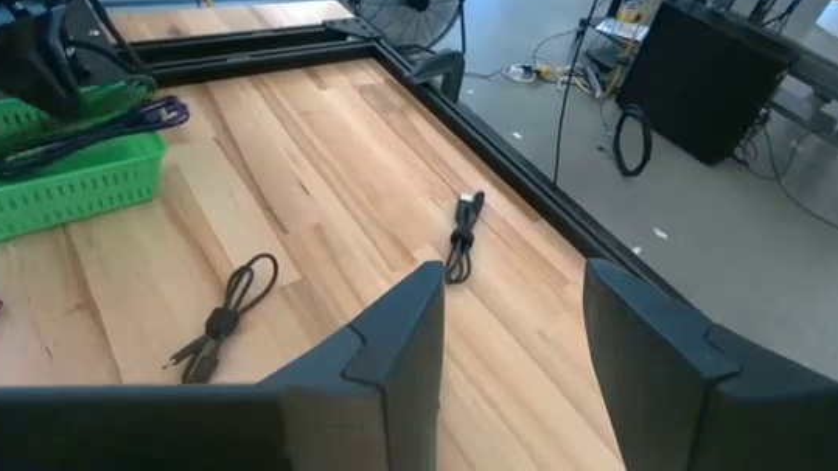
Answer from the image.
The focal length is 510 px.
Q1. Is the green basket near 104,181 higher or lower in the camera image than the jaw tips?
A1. higher

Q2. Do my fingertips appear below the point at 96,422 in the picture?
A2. no

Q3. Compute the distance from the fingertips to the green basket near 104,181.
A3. ~0.406 meters

